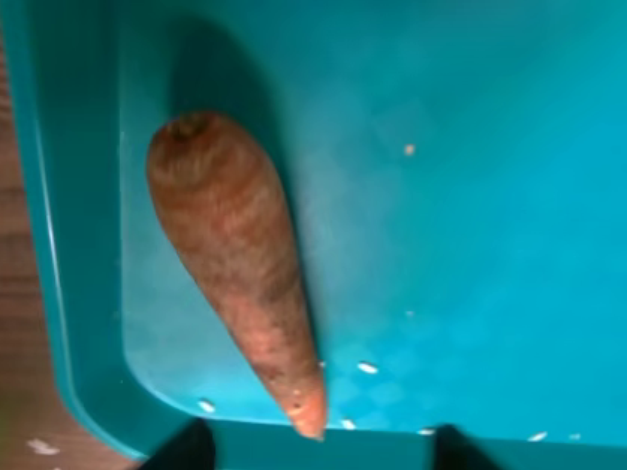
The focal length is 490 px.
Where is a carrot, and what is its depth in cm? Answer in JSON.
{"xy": [211, 172], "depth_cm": 9.1}
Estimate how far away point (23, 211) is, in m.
0.13
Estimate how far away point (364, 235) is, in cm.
13.4
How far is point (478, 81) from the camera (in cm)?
11.1
